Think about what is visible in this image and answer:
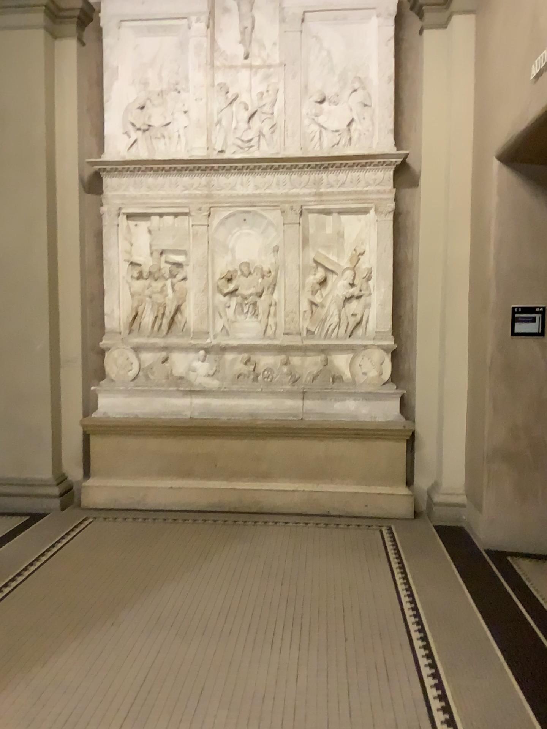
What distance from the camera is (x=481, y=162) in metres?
4.34

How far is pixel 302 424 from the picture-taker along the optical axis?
4.95 meters

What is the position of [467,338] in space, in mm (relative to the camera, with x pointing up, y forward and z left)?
(178, 4602, -1462)

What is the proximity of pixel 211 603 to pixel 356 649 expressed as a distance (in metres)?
0.88

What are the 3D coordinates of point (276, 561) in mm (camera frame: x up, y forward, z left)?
(-1310, 3996, -11)

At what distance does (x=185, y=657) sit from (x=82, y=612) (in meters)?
0.75

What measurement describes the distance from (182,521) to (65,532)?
865 millimetres

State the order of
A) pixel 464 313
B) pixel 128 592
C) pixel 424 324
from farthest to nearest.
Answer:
pixel 424 324 > pixel 464 313 > pixel 128 592

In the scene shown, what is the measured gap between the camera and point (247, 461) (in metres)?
4.98

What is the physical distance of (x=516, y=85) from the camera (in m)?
3.52

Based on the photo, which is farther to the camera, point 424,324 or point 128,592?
point 424,324

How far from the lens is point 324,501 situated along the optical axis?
4895 millimetres

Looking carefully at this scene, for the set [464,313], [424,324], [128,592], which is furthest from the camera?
[424,324]

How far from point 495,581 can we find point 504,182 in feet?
8.49

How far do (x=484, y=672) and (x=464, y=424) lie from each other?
2.28 meters

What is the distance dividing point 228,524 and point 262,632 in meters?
1.69

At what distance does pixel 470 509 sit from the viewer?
15.4ft

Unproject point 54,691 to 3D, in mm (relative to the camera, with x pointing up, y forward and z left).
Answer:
(-1399, 2572, 936)

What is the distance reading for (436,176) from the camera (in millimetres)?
4980

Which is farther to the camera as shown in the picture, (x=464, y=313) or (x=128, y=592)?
(x=464, y=313)

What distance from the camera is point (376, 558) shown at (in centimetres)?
403

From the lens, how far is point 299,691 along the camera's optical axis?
2.57 meters
